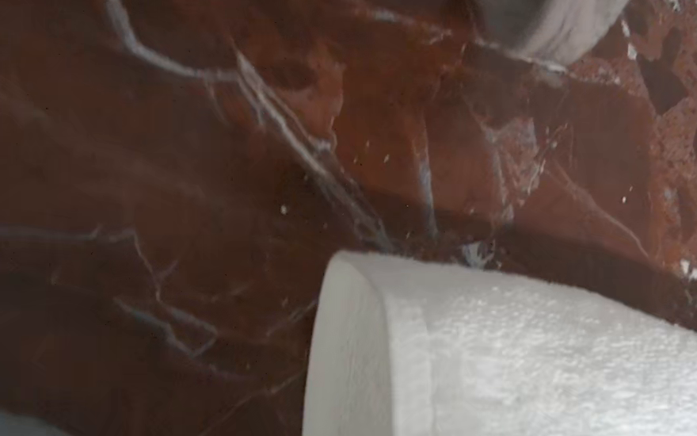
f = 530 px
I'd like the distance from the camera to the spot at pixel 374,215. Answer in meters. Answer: The spot at pixel 374,215 sits about 0.170 meters away.
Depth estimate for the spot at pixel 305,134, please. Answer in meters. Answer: That's 0.168 meters.
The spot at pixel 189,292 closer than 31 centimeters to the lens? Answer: Yes
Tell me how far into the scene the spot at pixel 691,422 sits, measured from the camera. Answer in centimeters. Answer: Approximately 12.6 centimeters.
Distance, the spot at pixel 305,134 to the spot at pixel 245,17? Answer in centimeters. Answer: The distance is about 3.4 centimeters.
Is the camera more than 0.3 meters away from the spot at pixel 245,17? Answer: No
